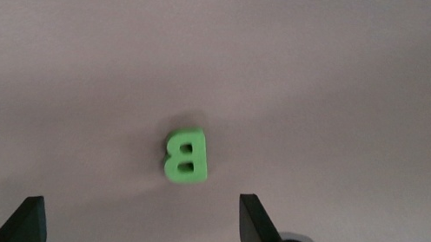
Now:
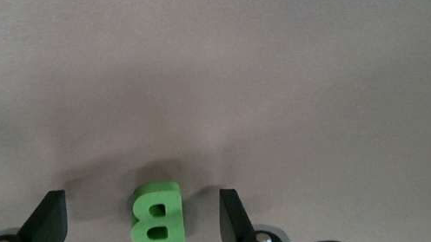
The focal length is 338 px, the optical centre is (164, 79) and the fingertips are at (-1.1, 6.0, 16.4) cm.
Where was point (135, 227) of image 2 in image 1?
[168, 162]
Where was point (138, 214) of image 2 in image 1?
[171, 151]
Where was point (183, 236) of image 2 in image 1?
[206, 171]
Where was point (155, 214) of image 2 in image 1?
[184, 151]
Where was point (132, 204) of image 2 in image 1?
[166, 142]
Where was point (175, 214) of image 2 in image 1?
[199, 152]
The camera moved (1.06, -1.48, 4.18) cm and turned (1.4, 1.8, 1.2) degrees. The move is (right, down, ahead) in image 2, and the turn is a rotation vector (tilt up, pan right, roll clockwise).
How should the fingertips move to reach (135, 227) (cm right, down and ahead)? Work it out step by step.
Same point in image 1: (168, 162)
Lens distortion: small
Corrected for the turn = (168, 162) rotated by (-1.4, -1.8, -1.2) degrees = (159, 171)
Disparity in y = 171 - 227 = -56 px
Pixels from centre = 171 - 79 = 92 px
Depth = (focal length * move down - pixels from centre * move ahead) / disparity = (338 * (-1.48) - 92 * 4.18) / (-56) = (-500.24 - 384.56) / (-56) = -884.8 / (-56) = 15.8 cm
Right of the camera = (x - centre x) * depth / focal length = (135 - 164) * 15.8 / 338 = -1.4 cm
Down from the camera = (y - centre y) * depth / focal length = (227 - 79) * 15.8 / 338 = 6.9 cm
Offset = (right, down, depth) - fingertips = (-1.4, 6.9, 15.8) - (-1.1, 6.0, 16.4) = (-0.3, 0.9, -0.6) cm
Would closing now pinch that exact spot? yes
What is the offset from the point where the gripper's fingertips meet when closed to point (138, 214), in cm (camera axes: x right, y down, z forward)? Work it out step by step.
Same point in image 1: (171, 151)
Lens distortion: small
Corrected for the turn = (171, 151) rotated by (-1.4, -1.8, -1.2) degrees = (162, 160)
Disparity in y = 160 - 214 = -54 px
Pixels from centre = 160 - 79 = 81 px
Depth = (focal length * move down - pixels from centre * move ahead) / disparity = (338 * (-1.48) - 81 * 4.18) / (-54) = (-500.24 - 338.58) / (-54) = -838.82 / (-54) = 15.5 cm
Right of the camera = (x - centre x) * depth / focal length = (138 - 164) * 15.5 / 338 = -1.2 cm
Down from the camera = (y - centre y) * depth / focal length = (214 - 79) * 15.5 / 338 = 6.2 cm
Offset = (right, down, depth) - fingertips = (-1.2, 6.2, 15.5) - (-1.1, 6.0, 16.4) = (-0.1, 0.2, -0.9) cm
Would closing now pinch that exact spot? yes
